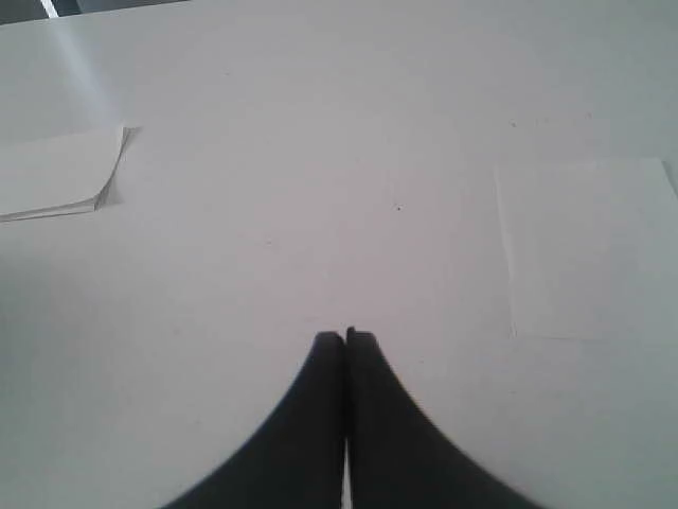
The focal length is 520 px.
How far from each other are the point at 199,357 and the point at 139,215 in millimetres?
136

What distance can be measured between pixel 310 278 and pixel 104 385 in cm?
12.2

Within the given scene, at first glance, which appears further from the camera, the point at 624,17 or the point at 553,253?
the point at 624,17

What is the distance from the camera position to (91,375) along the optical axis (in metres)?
0.275

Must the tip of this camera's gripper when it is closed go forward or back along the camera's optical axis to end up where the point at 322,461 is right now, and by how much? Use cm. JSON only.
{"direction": "back", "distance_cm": 5.0}

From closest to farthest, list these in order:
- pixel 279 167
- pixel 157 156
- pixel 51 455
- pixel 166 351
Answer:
pixel 51 455
pixel 166 351
pixel 279 167
pixel 157 156

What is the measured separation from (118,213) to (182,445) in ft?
0.621

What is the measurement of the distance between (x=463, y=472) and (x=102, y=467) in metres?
0.225

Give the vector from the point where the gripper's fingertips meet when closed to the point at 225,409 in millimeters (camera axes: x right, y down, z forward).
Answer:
(-56, 54, 132)

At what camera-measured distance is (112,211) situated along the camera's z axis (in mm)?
372

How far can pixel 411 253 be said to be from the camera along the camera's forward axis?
12.26 inches

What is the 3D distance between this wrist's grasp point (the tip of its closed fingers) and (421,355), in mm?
151

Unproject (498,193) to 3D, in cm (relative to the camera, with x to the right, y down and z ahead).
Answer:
(10.5, -2.4, 34.2)

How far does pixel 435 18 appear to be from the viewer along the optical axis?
0.557 m

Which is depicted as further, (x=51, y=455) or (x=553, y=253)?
(x=553, y=253)

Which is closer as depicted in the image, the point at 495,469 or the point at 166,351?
the point at 495,469

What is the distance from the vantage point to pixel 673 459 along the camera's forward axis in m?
0.215

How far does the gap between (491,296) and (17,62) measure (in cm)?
57.9

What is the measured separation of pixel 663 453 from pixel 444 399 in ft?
0.295

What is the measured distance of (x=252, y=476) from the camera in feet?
0.215

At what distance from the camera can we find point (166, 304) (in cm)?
30.4

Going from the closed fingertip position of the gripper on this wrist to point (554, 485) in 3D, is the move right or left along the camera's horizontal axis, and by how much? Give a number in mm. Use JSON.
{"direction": "right", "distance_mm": 86}

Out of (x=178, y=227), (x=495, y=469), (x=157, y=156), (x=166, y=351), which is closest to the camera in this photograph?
(x=495, y=469)

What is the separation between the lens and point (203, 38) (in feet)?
1.914

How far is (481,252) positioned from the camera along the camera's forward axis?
306 mm

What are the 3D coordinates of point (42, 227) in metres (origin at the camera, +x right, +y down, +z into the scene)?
(-0.205, -0.002, 0.367)

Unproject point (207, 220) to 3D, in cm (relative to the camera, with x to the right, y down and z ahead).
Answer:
(-8.9, -0.7, 35.5)
